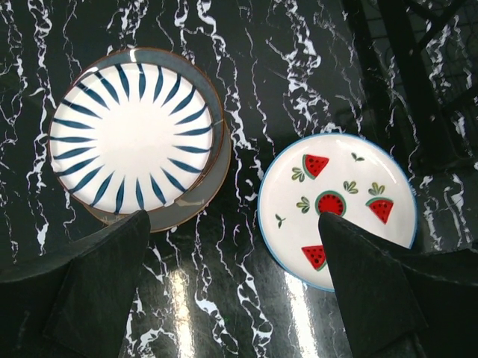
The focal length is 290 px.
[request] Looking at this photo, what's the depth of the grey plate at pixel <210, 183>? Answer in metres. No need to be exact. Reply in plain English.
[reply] The grey plate at pixel <210, 183> is at a depth of 0.37 metres.
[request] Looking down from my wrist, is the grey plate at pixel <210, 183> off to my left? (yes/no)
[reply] Yes
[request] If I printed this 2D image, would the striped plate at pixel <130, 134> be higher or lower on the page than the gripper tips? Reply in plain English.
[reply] The striped plate at pixel <130, 134> is higher in the 2D image.
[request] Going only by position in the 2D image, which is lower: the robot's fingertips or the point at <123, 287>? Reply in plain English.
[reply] In the 2D image, the point at <123, 287> appears lower than the robot's fingertips.
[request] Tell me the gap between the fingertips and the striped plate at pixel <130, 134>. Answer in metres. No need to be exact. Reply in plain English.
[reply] From the fingertips, the distance to the striped plate at pixel <130, 134> comes to 0.26 metres.
